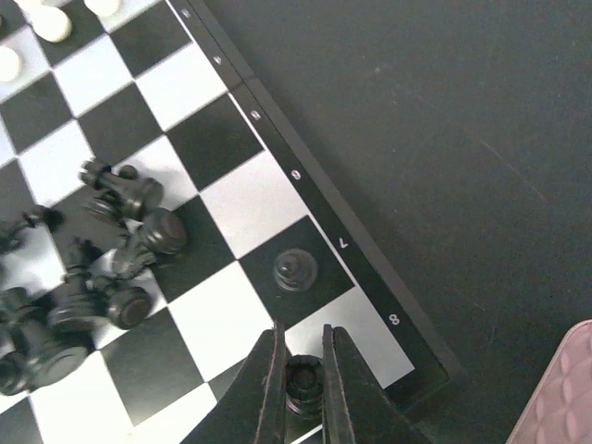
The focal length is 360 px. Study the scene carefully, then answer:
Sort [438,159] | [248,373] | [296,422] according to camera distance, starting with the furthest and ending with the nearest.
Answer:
[438,159], [296,422], [248,373]

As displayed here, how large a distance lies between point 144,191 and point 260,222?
44 mm

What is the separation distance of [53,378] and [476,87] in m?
0.20

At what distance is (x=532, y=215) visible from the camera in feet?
0.45

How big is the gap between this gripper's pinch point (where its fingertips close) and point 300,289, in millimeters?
34

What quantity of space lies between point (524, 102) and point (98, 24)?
19.5 centimetres

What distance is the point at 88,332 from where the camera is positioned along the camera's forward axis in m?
0.14

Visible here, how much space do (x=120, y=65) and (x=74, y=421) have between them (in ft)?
0.49

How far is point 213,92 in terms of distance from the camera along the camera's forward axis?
15.3 centimetres

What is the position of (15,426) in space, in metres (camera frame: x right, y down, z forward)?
(-0.103, 0.076, 0.134)

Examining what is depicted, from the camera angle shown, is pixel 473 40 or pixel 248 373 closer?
pixel 248 373

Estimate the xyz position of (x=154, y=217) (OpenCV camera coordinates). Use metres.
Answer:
(-0.049, -0.002, 0.128)

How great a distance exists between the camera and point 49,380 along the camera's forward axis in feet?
0.41

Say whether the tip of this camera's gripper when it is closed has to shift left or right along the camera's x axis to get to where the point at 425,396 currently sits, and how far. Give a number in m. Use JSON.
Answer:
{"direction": "right", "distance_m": 0.040}

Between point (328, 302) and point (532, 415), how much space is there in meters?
0.08

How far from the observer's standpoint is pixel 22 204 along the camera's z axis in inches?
6.09

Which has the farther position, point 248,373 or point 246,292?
point 246,292

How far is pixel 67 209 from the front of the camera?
0.495ft

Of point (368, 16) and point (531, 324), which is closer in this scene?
point (531, 324)

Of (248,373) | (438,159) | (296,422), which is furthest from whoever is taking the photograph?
(438,159)

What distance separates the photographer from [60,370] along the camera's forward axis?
12.7 centimetres

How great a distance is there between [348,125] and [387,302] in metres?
0.08

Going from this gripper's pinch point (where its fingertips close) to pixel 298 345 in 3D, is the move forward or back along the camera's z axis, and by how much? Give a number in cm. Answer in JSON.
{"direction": "forward", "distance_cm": 3.0}

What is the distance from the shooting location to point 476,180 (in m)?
0.14

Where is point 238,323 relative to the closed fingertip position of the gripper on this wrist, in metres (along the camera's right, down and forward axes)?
(-0.022, 0.003, 0.034)

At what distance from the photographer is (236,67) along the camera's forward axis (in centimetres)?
15.3

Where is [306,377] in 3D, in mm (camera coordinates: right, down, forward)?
(4, 47, 109)
